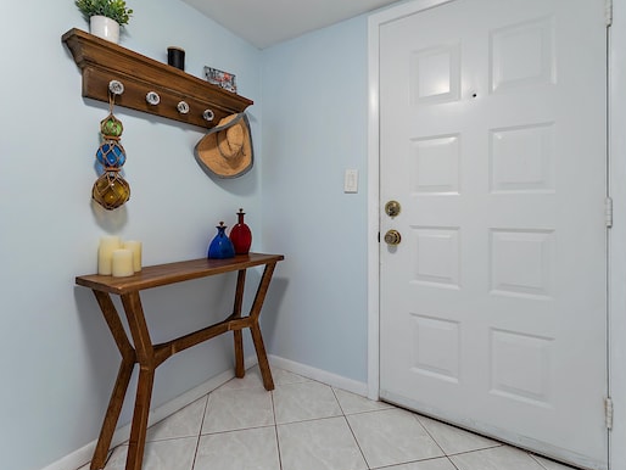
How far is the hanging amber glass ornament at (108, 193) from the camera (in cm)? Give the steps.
Edges: (110, 171), (110, 210)
True span ≈ 15.7 cm
Span in pixels = 210 - 171 = 39 px
Focal length ≈ 330 px
Depth = focal length * true span / span in pixels = 330 * 15.7 / 39 = 132.8 cm
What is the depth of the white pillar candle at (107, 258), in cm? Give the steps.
Edges: (111, 235), (103, 275)
True span ≈ 16.3 cm
Span in pixels = sqrt((111 - 103)^2 + (275 - 235)^2) = 41 px
Depth = focal length * true span / span in pixels = 330 * 16.3 / 41 = 131.2 cm
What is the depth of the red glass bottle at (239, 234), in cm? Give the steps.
Edges: (237, 213), (249, 251)
True span ≈ 23.0 cm
Span in pixels = sqrt((249 - 237)^2 + (251 - 213)^2) = 40 px
Depth = focal length * true span / span in pixels = 330 * 23.0 / 40 = 189.8 cm
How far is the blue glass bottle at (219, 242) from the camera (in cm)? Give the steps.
Edges: (221, 221), (221, 259)
True span ≈ 20.0 cm
Span in pixels = 259 - 221 = 38 px
Depth = focal length * true span / span in pixels = 330 * 20.0 / 38 = 173.7 cm
